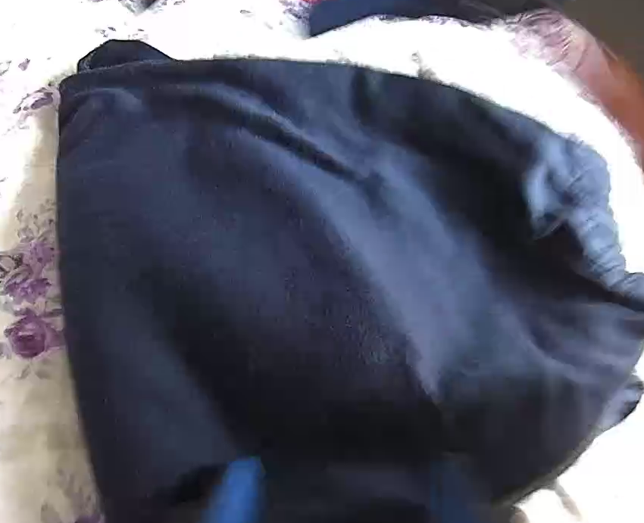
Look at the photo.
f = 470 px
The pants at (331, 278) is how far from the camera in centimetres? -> about 12.9 cm
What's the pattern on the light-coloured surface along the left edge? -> Purple flowers
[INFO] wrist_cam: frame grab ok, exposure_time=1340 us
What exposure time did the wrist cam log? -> The log shows an exposure time of 1340 us.
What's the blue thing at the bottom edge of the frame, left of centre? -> It looks like the tip of one of the gripper's fingers.
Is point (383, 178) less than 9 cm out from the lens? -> nope
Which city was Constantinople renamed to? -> Istanbul
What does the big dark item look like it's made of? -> It looks like soft fabric.
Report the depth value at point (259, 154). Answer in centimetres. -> about 15.6 cm
